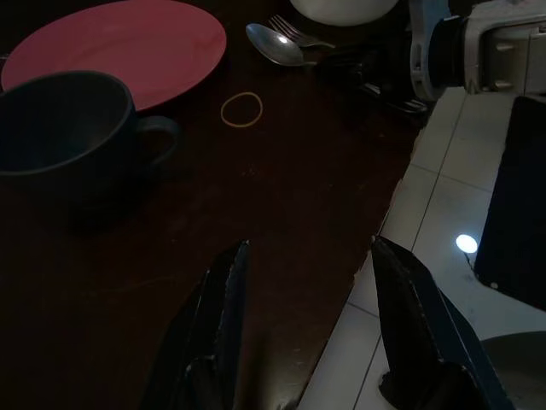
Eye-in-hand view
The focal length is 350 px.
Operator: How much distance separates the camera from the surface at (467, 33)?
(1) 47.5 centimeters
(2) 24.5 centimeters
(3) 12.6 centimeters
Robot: 2
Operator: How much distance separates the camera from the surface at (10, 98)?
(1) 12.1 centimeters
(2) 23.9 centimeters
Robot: 2
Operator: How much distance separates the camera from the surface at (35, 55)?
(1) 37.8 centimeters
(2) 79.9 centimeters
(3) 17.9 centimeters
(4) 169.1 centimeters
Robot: 1
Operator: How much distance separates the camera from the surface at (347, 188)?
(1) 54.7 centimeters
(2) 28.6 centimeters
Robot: 2
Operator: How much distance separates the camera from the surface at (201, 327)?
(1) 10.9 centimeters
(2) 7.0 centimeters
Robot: 2
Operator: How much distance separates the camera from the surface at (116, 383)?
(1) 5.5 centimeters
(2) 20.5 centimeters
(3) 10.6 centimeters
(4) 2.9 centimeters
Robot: 2
